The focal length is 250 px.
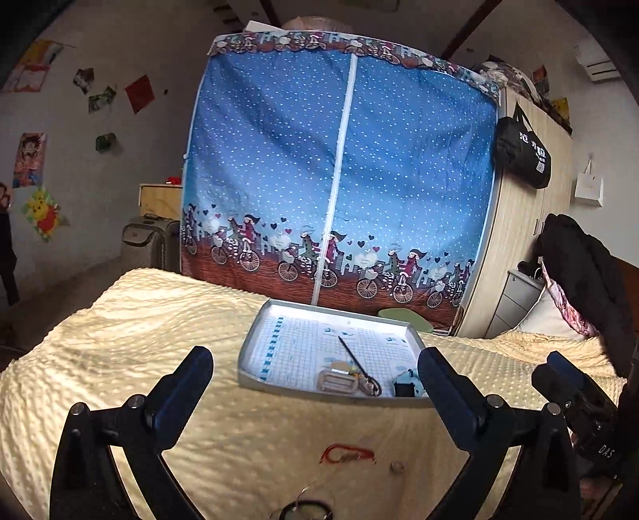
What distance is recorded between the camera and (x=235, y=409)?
0.946ft

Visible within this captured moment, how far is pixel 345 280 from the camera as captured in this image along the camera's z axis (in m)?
1.105

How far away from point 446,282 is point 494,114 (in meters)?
0.965

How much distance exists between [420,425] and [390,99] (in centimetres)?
116.2

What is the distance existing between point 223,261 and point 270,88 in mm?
884

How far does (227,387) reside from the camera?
32.0cm

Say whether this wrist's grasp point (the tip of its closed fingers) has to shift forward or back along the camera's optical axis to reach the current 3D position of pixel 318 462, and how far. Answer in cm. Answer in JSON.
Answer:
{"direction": "forward", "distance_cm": 11.2}

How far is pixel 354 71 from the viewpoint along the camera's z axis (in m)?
0.815

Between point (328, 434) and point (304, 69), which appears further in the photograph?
point (304, 69)

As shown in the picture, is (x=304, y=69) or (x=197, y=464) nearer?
(x=197, y=464)

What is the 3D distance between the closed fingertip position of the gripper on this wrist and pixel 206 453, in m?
0.214

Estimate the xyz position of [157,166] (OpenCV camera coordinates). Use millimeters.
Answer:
(-1736, -1236, 2081)

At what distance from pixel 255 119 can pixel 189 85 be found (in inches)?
89.38

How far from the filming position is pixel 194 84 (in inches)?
79.95

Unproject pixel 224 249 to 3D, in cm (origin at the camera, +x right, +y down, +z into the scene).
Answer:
(-44.6, -14.3, 114.2)

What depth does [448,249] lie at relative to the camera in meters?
1.016

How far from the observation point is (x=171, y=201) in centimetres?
128.6

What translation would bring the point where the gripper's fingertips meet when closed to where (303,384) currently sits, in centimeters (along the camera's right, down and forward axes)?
(-1.9, 13.7, 24.6)

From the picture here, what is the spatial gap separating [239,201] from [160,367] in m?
0.904

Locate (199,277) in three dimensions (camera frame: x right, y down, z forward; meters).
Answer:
(-0.637, -0.007, 1.239)

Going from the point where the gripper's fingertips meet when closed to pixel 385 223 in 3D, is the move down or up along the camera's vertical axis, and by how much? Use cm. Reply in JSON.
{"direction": "up", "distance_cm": 27.4}

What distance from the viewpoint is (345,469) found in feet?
0.784

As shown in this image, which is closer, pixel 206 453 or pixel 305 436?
pixel 206 453

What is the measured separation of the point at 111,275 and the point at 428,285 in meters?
2.405

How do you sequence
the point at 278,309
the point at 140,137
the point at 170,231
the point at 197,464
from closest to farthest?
the point at 197,464 < the point at 278,309 < the point at 170,231 < the point at 140,137

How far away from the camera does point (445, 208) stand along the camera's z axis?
95.9cm

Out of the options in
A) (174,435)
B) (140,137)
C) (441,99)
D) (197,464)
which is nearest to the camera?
(174,435)
